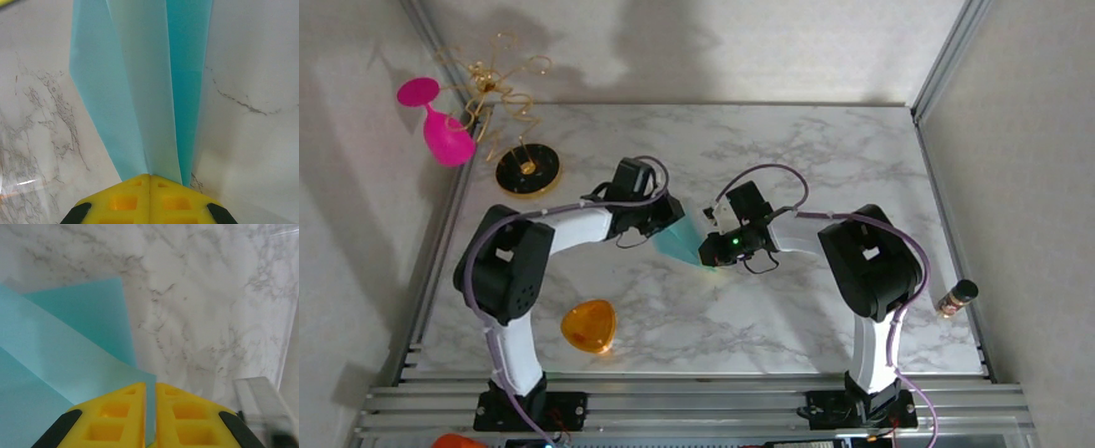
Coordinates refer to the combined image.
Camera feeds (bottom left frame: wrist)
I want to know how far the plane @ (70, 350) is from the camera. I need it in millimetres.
106 mm.
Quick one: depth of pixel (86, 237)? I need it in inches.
4.1 in.
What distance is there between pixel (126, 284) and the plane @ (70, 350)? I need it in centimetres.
5.7 cm.
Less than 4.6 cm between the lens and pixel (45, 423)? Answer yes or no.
No.
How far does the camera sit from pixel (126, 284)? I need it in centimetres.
12.7 cm.
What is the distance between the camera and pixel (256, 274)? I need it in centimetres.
28.3 cm.
